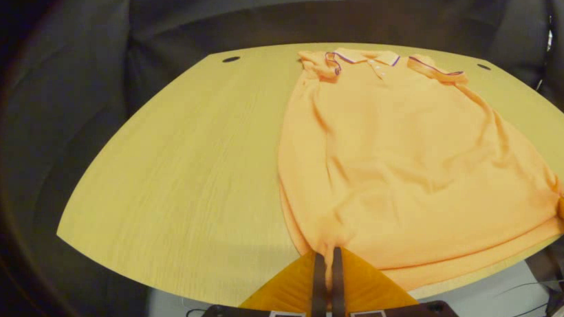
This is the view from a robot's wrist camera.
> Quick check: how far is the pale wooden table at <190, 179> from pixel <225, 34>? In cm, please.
They're about 72.6 cm apart.
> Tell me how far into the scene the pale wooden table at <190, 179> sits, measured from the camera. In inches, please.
The camera is 9.8 in from the pale wooden table at <190, 179>.
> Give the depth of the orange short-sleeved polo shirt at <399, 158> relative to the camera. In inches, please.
8.4 in or so.
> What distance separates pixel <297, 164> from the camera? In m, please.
Somewhere near 0.233 m.
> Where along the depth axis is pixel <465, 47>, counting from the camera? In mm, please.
Around 538 mm.
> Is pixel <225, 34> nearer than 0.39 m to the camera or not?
no
